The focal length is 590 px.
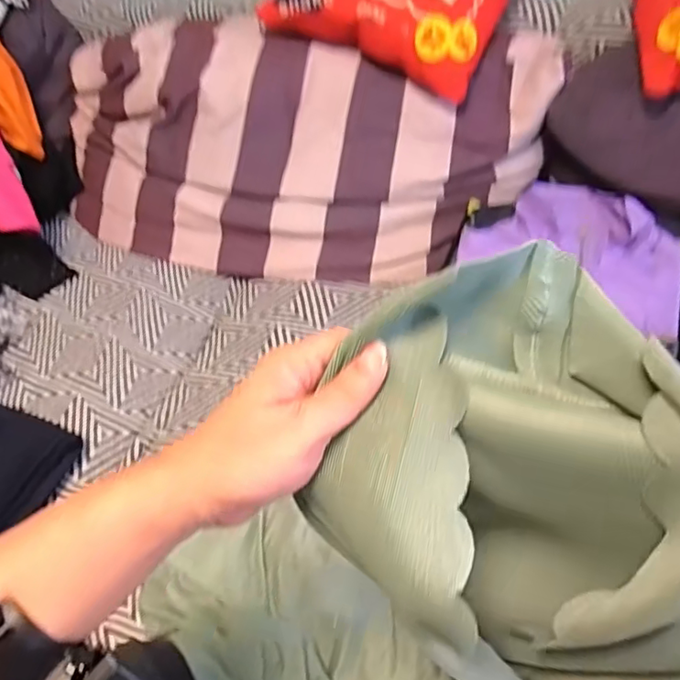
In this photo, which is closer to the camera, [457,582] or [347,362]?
[457,582]

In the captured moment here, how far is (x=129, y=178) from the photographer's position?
1.028m

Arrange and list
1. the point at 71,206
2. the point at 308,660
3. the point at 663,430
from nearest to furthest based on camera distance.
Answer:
the point at 663,430 → the point at 308,660 → the point at 71,206

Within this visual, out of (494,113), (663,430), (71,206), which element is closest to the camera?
(663,430)

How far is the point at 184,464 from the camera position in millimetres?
285

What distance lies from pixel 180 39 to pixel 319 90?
25.6 cm

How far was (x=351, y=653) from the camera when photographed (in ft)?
1.892

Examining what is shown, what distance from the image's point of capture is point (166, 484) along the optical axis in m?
0.282

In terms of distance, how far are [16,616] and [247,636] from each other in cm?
32.3

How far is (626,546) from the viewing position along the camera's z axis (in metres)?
0.298

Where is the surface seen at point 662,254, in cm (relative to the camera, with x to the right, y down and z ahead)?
(42.8, -11.4, 77.8)

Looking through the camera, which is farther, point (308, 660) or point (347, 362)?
point (308, 660)

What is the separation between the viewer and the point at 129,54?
99.9cm

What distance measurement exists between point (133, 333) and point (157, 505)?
0.699 m

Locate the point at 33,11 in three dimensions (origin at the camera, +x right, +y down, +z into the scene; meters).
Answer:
(-0.556, -0.596, 1.062)

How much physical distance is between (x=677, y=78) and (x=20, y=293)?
103.3 cm

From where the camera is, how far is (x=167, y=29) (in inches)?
38.57

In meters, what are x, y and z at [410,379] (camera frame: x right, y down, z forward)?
(0.035, 0.020, 0.295)

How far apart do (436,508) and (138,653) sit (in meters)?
0.356

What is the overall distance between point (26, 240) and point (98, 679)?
2.965ft

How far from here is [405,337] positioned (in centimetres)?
30.1

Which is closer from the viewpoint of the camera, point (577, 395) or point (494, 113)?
point (577, 395)

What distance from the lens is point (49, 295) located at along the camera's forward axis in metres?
0.991
